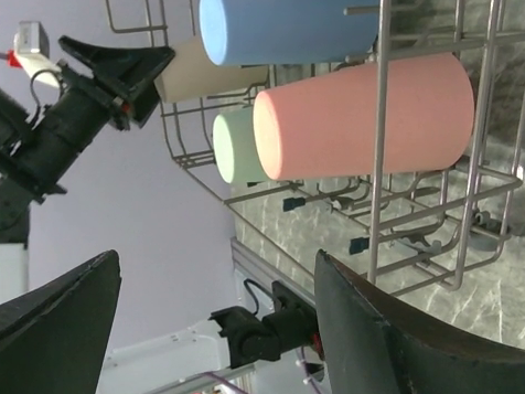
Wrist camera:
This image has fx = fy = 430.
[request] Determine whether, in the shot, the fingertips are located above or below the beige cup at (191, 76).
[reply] below
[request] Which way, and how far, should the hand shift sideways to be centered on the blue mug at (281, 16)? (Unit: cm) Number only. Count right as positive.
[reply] +4.2
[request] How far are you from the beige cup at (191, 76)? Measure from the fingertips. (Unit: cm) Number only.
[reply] 40.8
